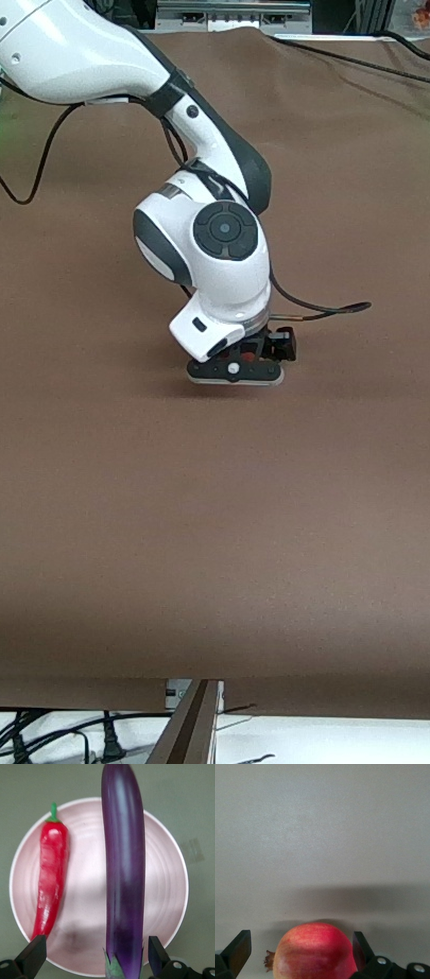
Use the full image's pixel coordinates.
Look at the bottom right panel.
Comparing the spot at <386, 876> with the red pomegranate-like fruit @ <313, 952>, the nearer to the camera is the red pomegranate-like fruit @ <313, 952>.
The spot at <366, 783> sits 7.6 inches from the camera.
Of the spot at <410, 923> and the spot at <238, 954>, the camera is farther from the spot at <410, 923>.
The camera sees the spot at <426, 889> at a depth of 7.7 inches.
The spot at <420, 922> lies at roughly 7.8 inches from the camera.
The z-distance from the camera to the spot at <306, 882> is 7.9 inches.
Going straight from the red pomegranate-like fruit @ <313, 952> to the spot at <386, 876> covers 4.4 inches.
